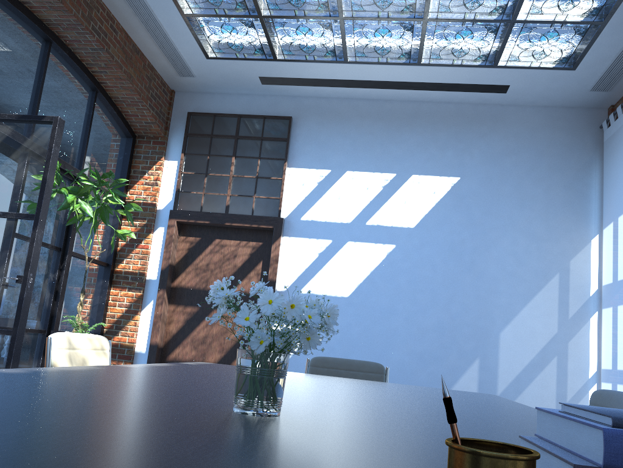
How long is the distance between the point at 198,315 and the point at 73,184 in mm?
1999

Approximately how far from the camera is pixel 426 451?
937 mm

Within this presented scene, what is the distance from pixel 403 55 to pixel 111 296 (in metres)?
4.29

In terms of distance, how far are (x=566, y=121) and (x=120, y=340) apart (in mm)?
5764

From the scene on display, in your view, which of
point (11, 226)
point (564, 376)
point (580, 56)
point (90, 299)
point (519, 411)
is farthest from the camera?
point (90, 299)

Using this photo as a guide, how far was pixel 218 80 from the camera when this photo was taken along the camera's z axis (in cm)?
646

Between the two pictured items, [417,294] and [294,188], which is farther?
[294,188]

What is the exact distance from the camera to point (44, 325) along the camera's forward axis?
17.6 ft

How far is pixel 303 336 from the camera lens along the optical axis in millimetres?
1178

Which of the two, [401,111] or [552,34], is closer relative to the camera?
[552,34]

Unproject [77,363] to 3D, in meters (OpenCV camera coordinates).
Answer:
(-1.10, 0.51, 2.53)

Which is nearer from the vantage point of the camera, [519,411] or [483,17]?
[519,411]

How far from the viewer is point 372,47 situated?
546cm

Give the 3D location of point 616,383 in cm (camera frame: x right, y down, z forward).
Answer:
(295, 124, 521)

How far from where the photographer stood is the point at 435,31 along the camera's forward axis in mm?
5098

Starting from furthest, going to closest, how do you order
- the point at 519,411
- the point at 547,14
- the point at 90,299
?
the point at 90,299, the point at 547,14, the point at 519,411

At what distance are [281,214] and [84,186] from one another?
2.32 m

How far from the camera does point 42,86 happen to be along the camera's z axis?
5002 millimetres

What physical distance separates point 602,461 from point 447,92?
608 centimetres

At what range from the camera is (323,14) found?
5.01 m

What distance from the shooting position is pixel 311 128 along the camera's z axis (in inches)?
259

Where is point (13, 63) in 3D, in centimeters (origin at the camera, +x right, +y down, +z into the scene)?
(-257, -165, 466)

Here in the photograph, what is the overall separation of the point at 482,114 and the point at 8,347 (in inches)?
212
